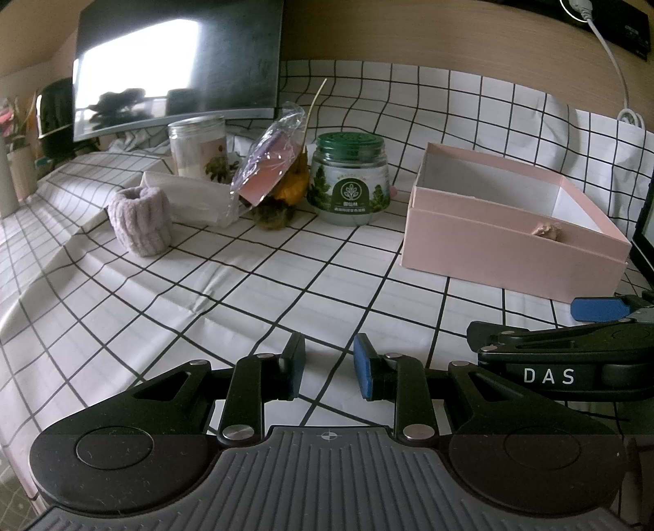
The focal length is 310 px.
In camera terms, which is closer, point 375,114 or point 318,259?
point 318,259

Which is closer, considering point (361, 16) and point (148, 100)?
point (361, 16)

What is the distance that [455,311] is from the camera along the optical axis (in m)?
0.194

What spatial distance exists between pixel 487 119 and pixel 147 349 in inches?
17.96

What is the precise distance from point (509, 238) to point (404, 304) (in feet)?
0.307

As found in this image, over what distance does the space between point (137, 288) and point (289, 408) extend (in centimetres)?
14.8

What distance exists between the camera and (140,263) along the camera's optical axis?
0.223 m

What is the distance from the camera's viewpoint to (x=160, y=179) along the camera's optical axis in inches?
10.04

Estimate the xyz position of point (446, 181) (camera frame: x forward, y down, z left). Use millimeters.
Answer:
(359, -117, -149)

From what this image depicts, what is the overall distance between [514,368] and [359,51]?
1.565 ft

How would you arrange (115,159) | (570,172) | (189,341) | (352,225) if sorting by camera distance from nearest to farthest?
(189,341), (352,225), (570,172), (115,159)

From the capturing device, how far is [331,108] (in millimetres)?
408

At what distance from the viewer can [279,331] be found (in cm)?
17.4

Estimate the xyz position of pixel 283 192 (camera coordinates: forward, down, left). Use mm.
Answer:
(266, -72, 43)

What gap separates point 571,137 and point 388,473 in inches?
18.97

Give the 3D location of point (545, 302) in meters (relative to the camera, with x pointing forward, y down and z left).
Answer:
(0.202, 0.025, -0.176)

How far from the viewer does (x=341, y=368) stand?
156 millimetres

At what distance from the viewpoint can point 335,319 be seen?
186 mm

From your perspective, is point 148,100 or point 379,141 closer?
point 379,141

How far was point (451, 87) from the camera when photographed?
34.8cm

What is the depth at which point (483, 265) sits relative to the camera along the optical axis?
212 mm

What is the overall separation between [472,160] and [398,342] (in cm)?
27.9

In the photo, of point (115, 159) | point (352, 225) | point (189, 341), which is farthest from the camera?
point (115, 159)
